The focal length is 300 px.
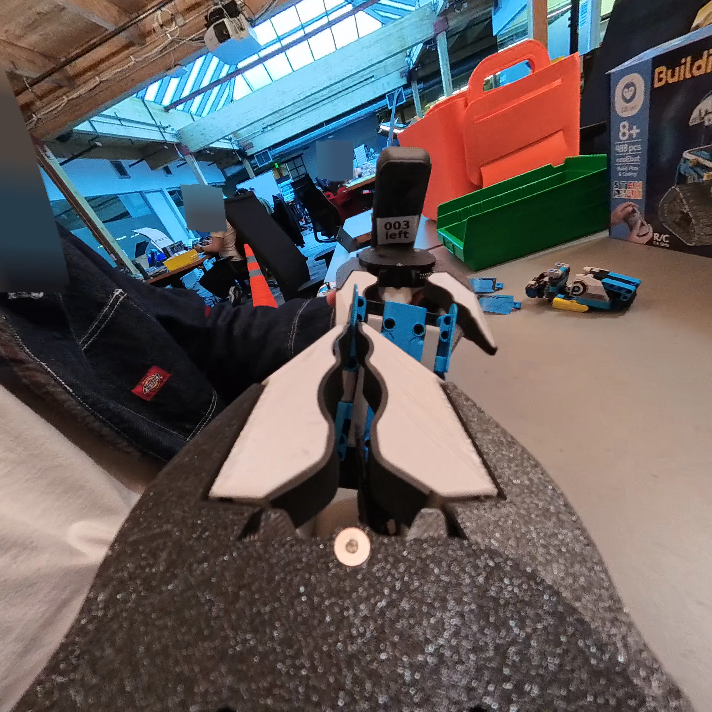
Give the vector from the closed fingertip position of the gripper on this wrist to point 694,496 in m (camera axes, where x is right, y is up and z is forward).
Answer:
(0.209, -0.101, 0.031)

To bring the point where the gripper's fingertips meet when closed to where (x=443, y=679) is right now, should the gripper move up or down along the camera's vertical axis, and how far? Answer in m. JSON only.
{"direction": "down", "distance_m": 0.057}

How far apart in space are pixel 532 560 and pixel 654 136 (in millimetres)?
549

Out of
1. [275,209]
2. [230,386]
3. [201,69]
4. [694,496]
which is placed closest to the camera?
[694,496]

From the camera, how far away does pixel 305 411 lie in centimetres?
8.5

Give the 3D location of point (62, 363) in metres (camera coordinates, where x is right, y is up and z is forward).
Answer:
(-0.255, -0.007, 0.259)

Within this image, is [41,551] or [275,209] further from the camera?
[275,209]

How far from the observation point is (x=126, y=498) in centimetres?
30.0

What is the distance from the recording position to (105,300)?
1.028ft

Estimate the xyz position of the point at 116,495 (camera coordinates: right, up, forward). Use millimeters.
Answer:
(-235, -137, 293)

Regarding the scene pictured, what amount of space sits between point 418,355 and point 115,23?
226.18 inches

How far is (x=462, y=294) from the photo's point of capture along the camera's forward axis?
0.228 m

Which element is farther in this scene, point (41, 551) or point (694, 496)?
point (41, 551)

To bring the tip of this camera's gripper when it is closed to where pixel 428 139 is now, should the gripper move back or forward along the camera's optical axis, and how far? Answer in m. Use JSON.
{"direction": "forward", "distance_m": 0.568}

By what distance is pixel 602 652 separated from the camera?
0.040 metres

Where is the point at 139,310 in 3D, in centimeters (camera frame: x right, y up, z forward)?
(-24.6, 5.1, 34.0)

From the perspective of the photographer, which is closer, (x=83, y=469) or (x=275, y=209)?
(x=83, y=469)

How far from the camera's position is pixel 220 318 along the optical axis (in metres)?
0.423

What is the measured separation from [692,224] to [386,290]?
40.7 cm

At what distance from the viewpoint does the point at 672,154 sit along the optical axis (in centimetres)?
35.5

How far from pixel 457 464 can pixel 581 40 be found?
7.609m

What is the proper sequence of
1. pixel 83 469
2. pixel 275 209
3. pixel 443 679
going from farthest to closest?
pixel 275 209 → pixel 83 469 → pixel 443 679

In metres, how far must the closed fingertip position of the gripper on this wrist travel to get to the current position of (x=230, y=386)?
0.339

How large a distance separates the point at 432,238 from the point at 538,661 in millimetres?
904

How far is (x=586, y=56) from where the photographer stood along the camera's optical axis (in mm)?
2163

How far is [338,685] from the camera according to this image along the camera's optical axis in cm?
3.8

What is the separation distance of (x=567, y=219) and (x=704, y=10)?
308.4 cm
